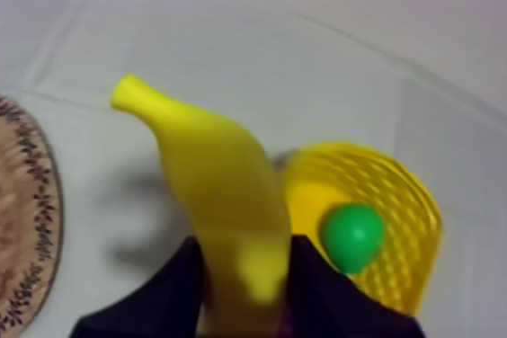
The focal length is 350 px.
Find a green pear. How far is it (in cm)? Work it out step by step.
Pixel: (353, 235)
Opposite edges: (329, 212), (374, 257)
Apparent size = √((374 - 329)² + (257 - 212)²) = 64 px
Real size ≈ 6.6 cm
Distance = focal length · real size / apparent size = 350 · 6.6 / 64 = 36.1 cm
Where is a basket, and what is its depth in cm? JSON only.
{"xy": [396, 207], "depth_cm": 34.9}
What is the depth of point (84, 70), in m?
0.355
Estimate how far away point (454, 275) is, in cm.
41.4
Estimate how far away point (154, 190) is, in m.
0.348
